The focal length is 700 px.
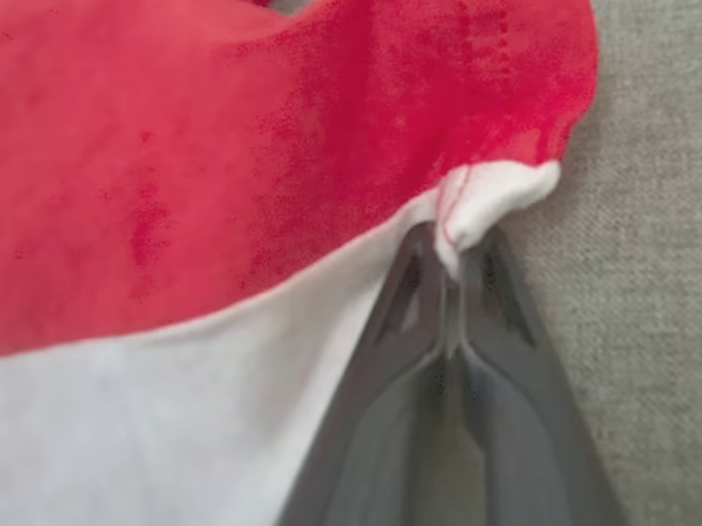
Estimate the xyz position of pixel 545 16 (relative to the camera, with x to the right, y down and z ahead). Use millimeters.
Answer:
(28, -36, 96)

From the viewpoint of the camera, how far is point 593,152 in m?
0.104

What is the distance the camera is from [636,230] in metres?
0.095

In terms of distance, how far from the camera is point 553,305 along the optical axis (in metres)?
0.096

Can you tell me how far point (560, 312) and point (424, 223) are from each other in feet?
0.078

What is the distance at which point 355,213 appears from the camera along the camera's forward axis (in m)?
0.102

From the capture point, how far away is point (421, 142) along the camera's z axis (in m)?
0.102

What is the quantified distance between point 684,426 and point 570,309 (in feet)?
0.070

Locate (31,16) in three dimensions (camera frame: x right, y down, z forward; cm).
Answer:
(-4.9, -3.8, 11.5)

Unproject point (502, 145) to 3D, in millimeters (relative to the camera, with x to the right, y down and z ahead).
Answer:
(23, -18, 101)

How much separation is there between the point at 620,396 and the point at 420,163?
44 mm

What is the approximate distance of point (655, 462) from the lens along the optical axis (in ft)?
0.266

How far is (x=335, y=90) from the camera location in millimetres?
100

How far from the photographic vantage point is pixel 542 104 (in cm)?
10.0

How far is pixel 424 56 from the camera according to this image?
0.099 metres
